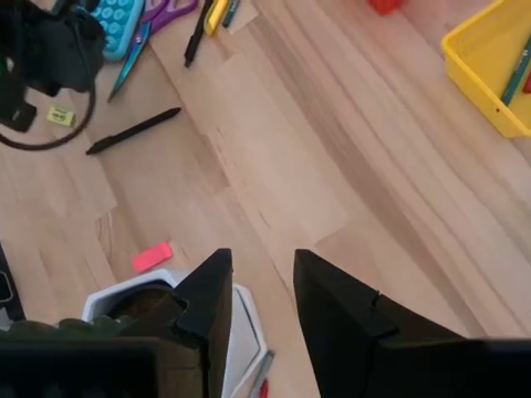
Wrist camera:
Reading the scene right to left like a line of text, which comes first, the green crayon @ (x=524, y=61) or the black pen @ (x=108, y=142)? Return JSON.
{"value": "the green crayon"}
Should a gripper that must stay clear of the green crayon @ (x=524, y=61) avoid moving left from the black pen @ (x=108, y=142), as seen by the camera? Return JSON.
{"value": "no"}
